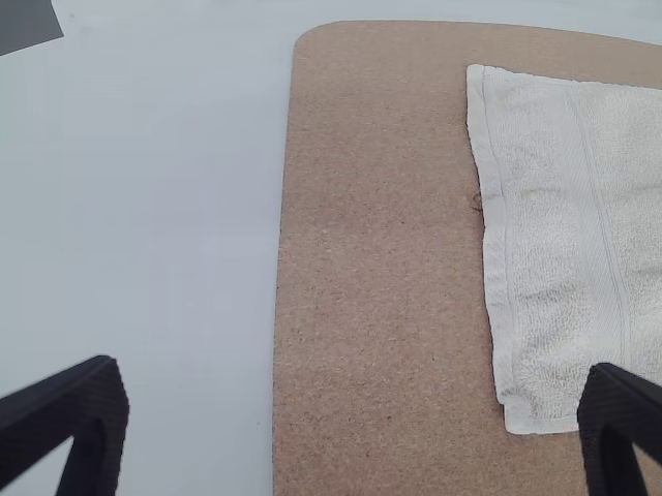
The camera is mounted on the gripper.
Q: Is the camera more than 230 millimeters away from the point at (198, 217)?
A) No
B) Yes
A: B
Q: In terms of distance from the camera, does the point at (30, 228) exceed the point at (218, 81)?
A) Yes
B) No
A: B
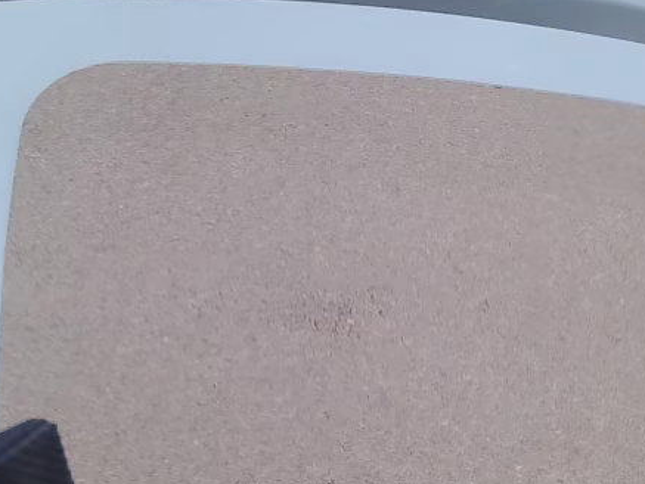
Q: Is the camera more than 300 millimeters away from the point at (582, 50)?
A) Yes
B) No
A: A
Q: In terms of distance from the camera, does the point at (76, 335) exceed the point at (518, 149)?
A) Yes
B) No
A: B
